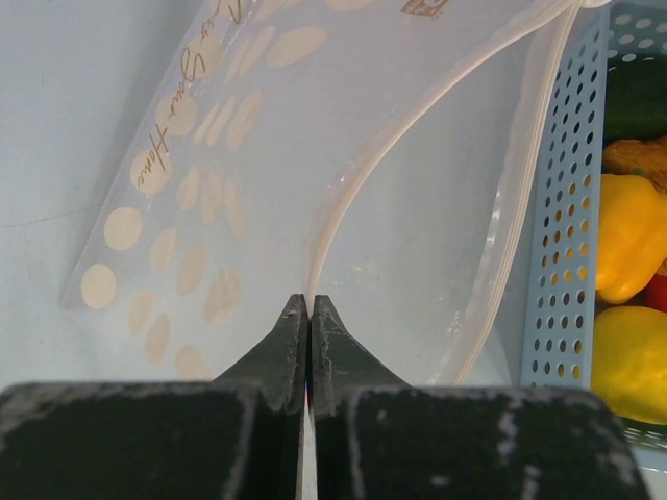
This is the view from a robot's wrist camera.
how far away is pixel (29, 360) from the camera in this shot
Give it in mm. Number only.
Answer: 292
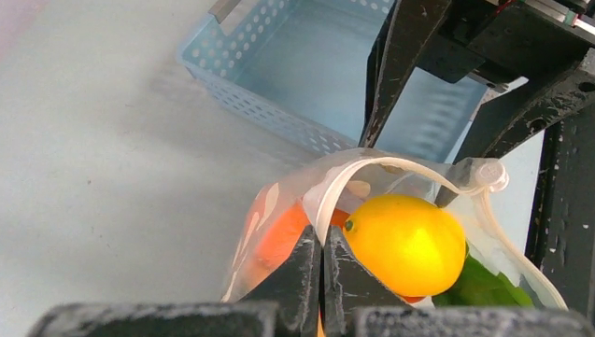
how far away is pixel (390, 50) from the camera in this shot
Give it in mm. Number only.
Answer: 202
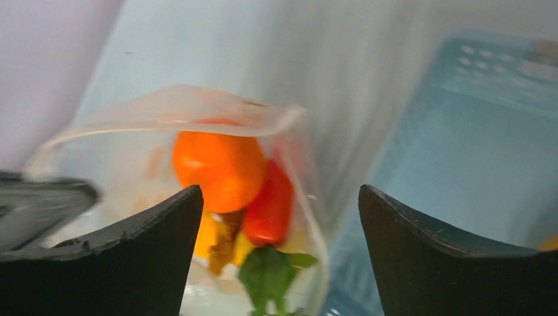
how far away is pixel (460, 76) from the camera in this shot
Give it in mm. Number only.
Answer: 282
